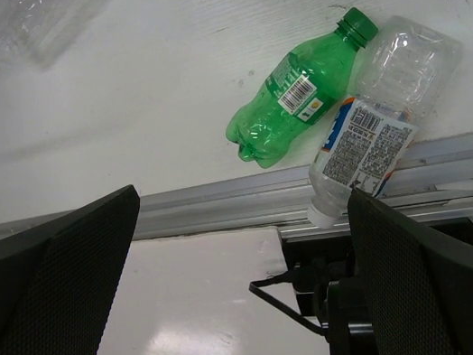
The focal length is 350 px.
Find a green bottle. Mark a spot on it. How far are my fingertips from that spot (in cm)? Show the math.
Where the fingertips would meet: at (241, 193), depth ~ 14.9 cm
Green bottle: at (307, 84), depth ~ 28.6 cm
Forward = object depth - fingertip depth = 28.6 - 14.9 = 13.7 cm
Right of the fingertips ~ 4.7 cm
Down from the fingertips ~ -7.2 cm
Straight-line distance = sqrt(forward**2 + right**2 + down**2) = sqrt(13.7**2 + 4.7**2 + (-7.2)**2) = 16.2 cm
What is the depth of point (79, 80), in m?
0.414
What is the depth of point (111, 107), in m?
0.414
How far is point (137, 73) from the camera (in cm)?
39.2
